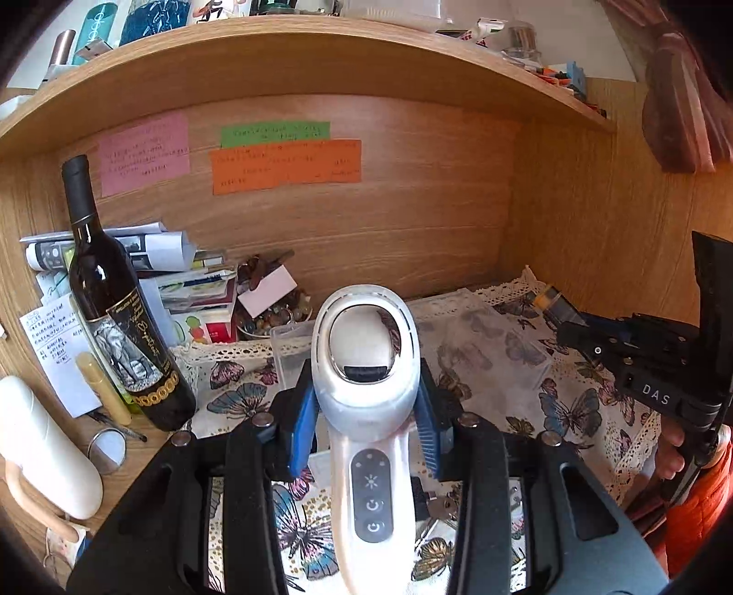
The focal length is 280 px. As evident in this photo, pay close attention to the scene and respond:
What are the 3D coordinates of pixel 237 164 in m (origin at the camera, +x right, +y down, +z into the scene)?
(-0.169, -0.171, 0.309)

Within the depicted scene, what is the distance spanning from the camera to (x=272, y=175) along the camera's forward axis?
0.34 m

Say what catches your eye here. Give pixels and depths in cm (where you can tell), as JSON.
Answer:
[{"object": "dark wine bottle", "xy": [118, 311]}, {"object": "butterfly cloth", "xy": [572, 402], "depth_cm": 26.5}, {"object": "shelf", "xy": [320, 59], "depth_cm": 16.2}]

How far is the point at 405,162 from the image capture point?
15.45 inches

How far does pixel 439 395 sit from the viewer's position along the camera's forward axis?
92 mm

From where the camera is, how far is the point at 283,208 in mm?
364

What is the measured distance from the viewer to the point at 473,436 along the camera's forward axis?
69 millimetres

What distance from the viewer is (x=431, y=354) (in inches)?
14.18

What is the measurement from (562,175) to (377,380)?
47.7 cm

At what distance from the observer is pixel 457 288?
0.55m

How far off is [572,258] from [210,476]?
0.52m

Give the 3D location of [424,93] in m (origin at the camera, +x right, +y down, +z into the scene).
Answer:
(0.073, -0.257, 0.284)

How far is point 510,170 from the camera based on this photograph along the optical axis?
1.498 feet

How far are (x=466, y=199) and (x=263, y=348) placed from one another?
40.8 centimetres

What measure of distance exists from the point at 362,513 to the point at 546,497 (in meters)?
0.07

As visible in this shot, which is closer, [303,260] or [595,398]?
[595,398]

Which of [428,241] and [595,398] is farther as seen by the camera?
[428,241]

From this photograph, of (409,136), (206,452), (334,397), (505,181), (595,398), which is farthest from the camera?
(505,181)
